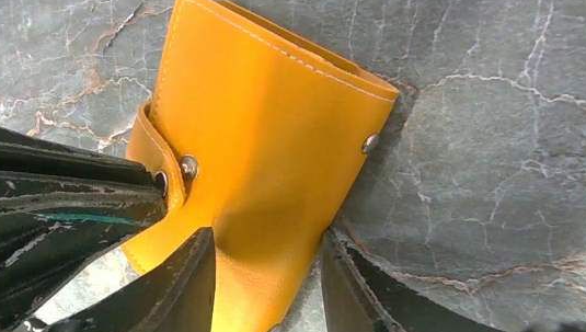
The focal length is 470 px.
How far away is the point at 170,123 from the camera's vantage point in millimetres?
157

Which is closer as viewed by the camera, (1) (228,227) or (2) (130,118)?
(1) (228,227)

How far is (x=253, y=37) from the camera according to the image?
0.133 m

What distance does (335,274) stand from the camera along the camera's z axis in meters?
0.111

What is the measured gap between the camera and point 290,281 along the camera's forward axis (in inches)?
5.80

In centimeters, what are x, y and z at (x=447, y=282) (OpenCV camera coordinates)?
(4.4, 3.3, 13.5)

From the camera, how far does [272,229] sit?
5.61 inches

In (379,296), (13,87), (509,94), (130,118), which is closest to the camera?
(379,296)

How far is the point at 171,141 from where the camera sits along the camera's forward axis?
6.20 inches

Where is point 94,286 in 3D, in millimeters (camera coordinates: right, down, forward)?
(-95, 58, 219)

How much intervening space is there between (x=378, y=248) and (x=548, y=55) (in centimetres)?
6.9

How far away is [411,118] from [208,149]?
62 mm

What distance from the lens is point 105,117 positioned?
0.202m

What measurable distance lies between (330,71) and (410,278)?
2.56 inches

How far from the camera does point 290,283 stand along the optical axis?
148 millimetres

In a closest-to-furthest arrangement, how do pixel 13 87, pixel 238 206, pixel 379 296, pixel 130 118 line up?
pixel 379 296 → pixel 238 206 → pixel 130 118 → pixel 13 87

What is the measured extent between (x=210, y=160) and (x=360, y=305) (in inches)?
3.09

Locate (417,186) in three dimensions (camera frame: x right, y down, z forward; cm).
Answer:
(3.6, 0.6, 13.7)

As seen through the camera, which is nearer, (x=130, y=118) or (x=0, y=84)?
(x=130, y=118)

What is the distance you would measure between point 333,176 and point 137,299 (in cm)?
6.6

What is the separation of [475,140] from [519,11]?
1.30 inches

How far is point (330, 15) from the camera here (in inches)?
5.69
